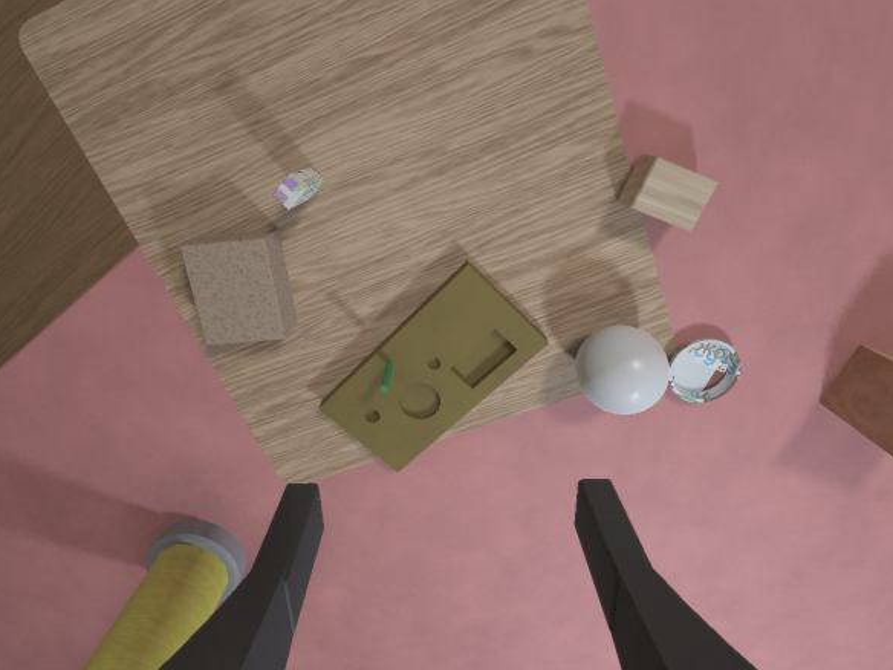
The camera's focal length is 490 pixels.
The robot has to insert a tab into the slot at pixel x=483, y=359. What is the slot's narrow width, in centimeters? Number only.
2.6
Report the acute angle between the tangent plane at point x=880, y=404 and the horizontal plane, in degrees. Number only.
90
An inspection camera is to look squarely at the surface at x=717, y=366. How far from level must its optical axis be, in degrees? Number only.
90
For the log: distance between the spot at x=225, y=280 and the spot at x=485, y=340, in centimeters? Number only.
20.2
